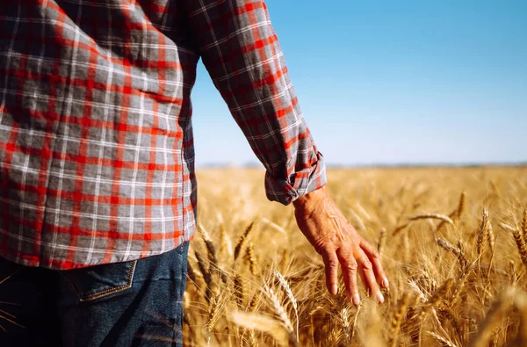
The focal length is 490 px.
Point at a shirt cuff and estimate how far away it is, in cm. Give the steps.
Location: (296, 183)
Opposite edges: (267, 195), (325, 169)
Size in pixels = sqrt((325 - 267)^2 + (195 - 169)^2) = 64 px
True size: about 11.3 cm
Distance = focal length * true size / size in pixels = 490 * 11.3 / 64 = 86.5 cm
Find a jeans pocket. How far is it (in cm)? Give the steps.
Location: (100, 279)
Opposite edges: (69, 285), (133, 274)
Size in pixels = sqrt((133 - 69)^2 + (285 - 274)^2) = 65 px
True size: about 10.2 cm
Distance = focal length * true size / size in pixels = 490 * 10.2 / 65 = 76.9 cm
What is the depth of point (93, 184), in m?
0.755
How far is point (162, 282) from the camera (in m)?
0.832
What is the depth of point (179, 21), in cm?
82.1
